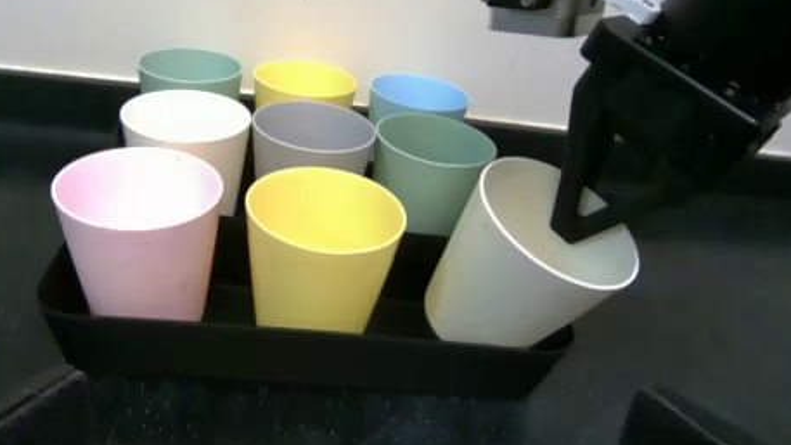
Operator: If I pad the canvas so the pink cup at 137,194 ends up centred, which side needs the extra padding, left or right?
Robot: Left.
Operator: If this image were rotated a full 360 degrees, on which side of the pink cup at 137,194 would the white cup at 518,281 be, right or left?
Robot: Right.
Operator: From the camera's view, would pushing the yellow cup at 326,227 on its right side make it slide toward the white cup at 518,281?
Robot: No.
